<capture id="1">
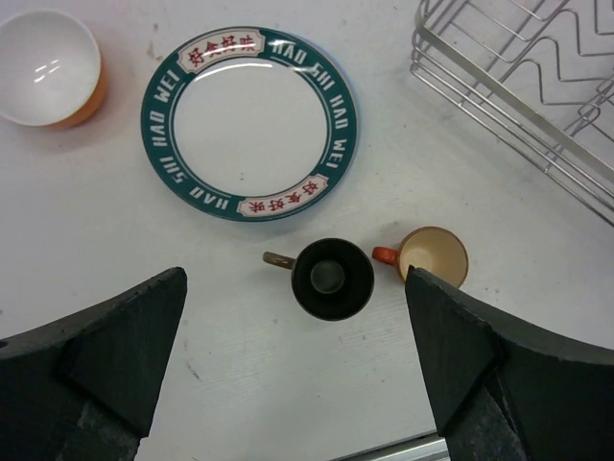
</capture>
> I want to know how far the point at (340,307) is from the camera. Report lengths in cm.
33 cm from the camera.
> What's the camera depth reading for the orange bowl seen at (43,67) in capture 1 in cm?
Depth: 38 cm.
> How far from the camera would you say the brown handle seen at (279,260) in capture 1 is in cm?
It's roughly 31 cm from the lens.
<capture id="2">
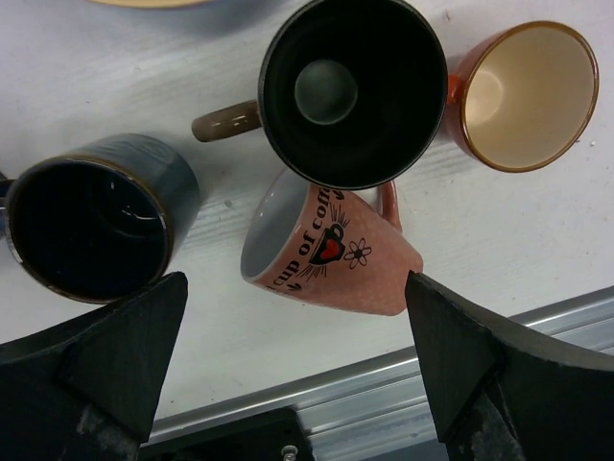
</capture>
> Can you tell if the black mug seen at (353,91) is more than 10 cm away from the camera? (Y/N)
Y.
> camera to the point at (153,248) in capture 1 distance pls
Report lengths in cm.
Approximately 39 cm.
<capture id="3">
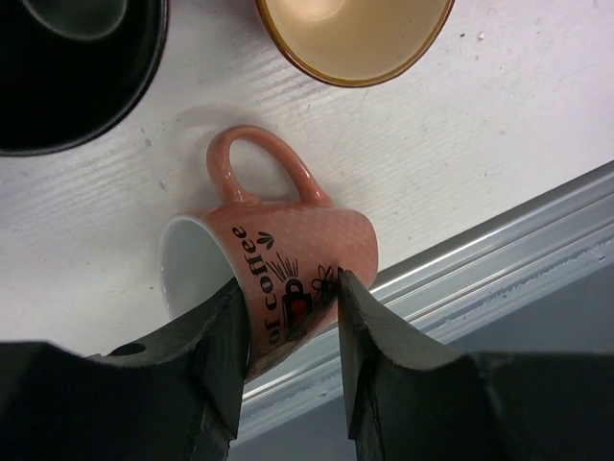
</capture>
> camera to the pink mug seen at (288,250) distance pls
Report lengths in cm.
Estimated at 13 cm.
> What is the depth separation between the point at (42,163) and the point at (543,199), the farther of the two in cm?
Looks like 9 cm.
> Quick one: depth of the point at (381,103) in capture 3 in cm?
I'd estimate 18 cm.
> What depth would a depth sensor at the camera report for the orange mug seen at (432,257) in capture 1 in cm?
Maybe 37 cm.
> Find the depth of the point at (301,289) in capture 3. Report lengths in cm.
Depth: 13 cm.
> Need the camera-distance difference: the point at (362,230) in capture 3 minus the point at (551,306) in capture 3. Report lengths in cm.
Looks like -13 cm.
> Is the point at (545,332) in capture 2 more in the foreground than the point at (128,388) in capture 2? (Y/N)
N.
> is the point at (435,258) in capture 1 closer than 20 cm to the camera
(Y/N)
N.
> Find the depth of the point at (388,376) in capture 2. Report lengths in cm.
It's 29 cm away.
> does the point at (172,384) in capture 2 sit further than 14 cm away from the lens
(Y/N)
Y.
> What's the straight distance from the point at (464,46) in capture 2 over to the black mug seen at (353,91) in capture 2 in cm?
I get 7 cm.
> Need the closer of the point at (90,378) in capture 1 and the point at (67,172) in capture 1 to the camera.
The point at (90,378) in capture 1 is closer.
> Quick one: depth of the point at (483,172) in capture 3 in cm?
Roughly 22 cm from the viewpoint.
